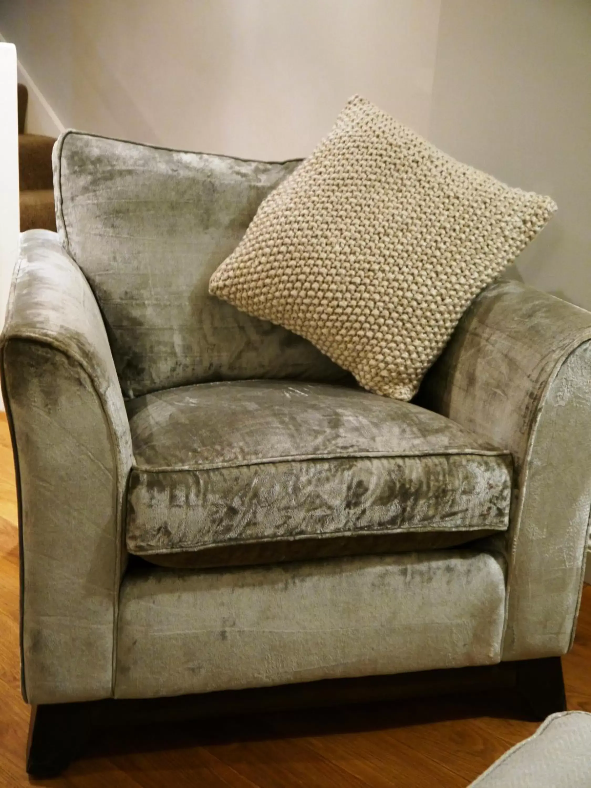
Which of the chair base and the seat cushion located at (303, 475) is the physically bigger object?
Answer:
chair base
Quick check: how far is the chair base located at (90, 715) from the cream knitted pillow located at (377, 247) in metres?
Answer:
0.89
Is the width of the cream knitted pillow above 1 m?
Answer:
No.
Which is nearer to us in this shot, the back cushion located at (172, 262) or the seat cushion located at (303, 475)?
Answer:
seat cushion
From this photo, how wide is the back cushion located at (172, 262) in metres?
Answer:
0.54
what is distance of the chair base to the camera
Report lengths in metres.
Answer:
1.90
